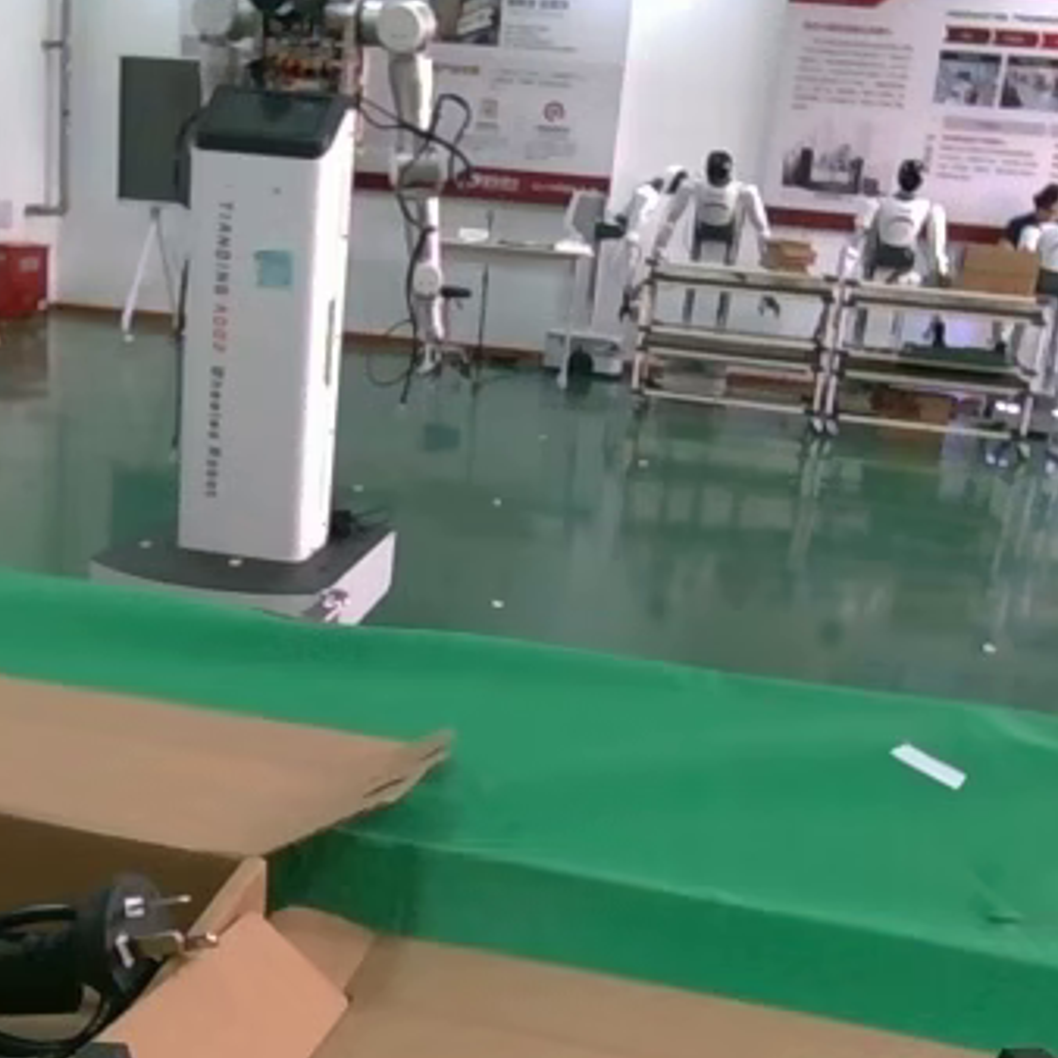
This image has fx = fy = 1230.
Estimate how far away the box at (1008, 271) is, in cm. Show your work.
Real span ≈ 34.0 cm
Opposite edges: (959, 264), (1036, 275)
Span in pixels = √((1036 − 959)² + (275 − 264)²) = 78 px
Depth = focal length × real span ÷ span in pixels = 1230 × 34.0 ÷ 78 = 536.2 cm
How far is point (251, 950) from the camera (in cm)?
39.6
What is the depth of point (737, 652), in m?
3.13
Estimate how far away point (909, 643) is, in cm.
327.9
